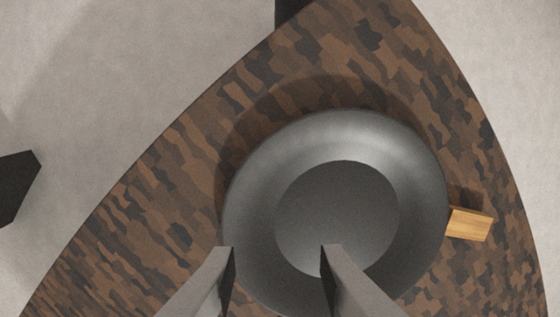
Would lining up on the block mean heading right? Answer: yes
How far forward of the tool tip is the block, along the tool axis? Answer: 3.6 in
